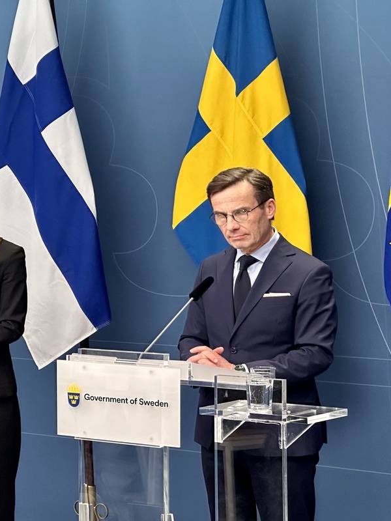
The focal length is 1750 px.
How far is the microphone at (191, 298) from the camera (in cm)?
468.4
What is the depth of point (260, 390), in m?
4.078
